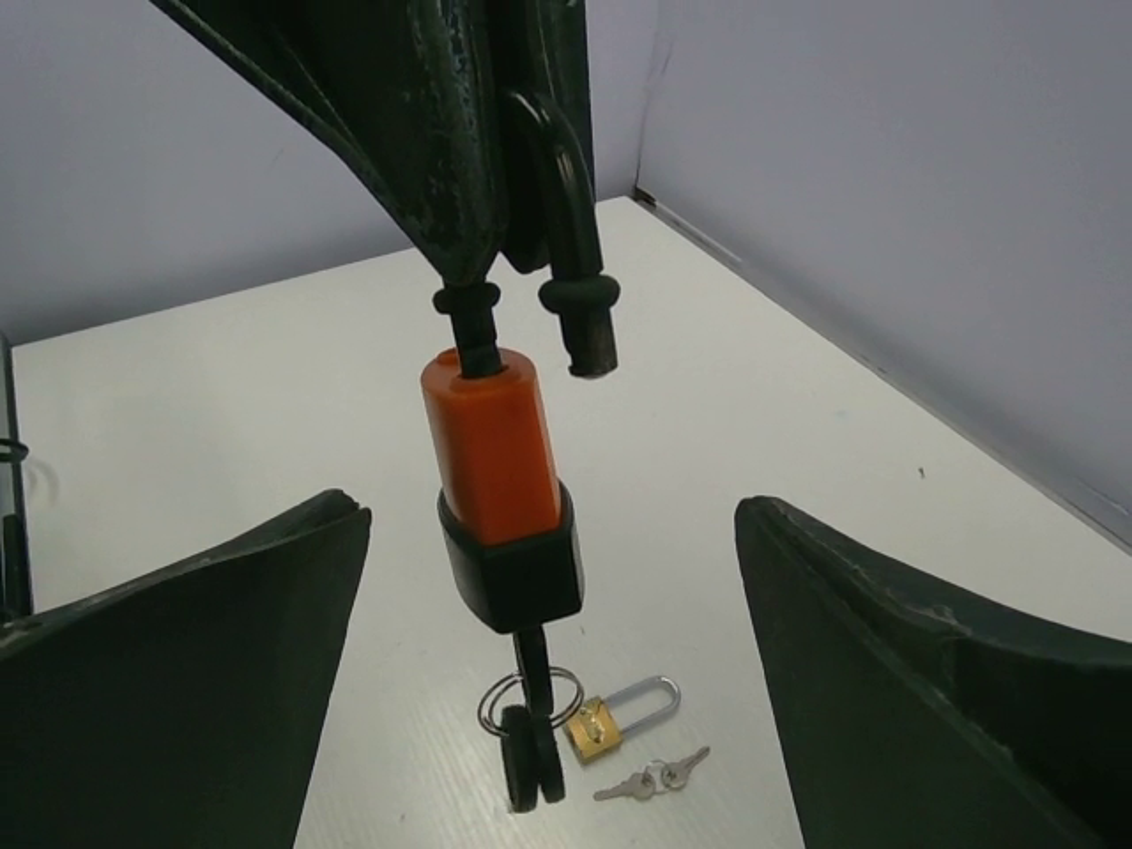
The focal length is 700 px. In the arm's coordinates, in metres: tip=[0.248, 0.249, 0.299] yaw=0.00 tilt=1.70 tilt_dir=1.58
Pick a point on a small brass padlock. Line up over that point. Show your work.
Small brass padlock: at (595, 733)
Going straight down, the gripper lands at: (549, 506)
Offset right in the image ≈ 0.035 m
Offset up in the image ≈ 0.074 m (measured parallel to the ground, though from here the point appears below the landing spot)
Image right, in the arm's axes = (cos(yaw), sin(yaw)) = (cos(0.00), sin(0.00)) = (1.000, 0.000)
Image up, in the arm's axes = (-sin(yaw), cos(yaw)) = (0.000, 1.000)
Move = offset right × image right + offset up × image up = 0.035 × (1.000, 0.000) + 0.074 × (0.000, 1.000) = (0.035, 0.074) m
Goal = tip + move = (0.248, 0.249) + (0.035, 0.074) = (0.283, 0.323) m
Length of the move = √(0.035² + 0.074²) = 0.082 m
Lined up to begin with (within 0.02 m)? 0.082 ≥ 0.02, so no
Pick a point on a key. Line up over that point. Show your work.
Key: at (674, 777)
Going straight down, the gripper lands at: (549, 506)
Offset right in the image ≈ 0.081 m
Offset up in the image ≈ 0.055 m (measured parallel to the ground, though from here the point appears below the landing spot)
Image right, in the arm's axes = (cos(yaw), sin(yaw)) = (cos(0.00), sin(0.00)) = (1.000, 0.000)
Image up, in the arm's axes = (-sin(yaw), cos(yaw)) = (0.000, 1.000)
Move = offset right × image right + offset up × image up = 0.081 × (1.000, 0.000) + 0.055 × (0.000, 1.000) = (0.081, 0.055) m
Goal = tip + move = (0.248, 0.249) + (0.081, 0.055) = (0.329, 0.304) m
Length of the move = √(0.081² + 0.055²) = 0.098 m
Lined up to begin with (within 0.02 m)? 0.098 ≥ 0.02, so no
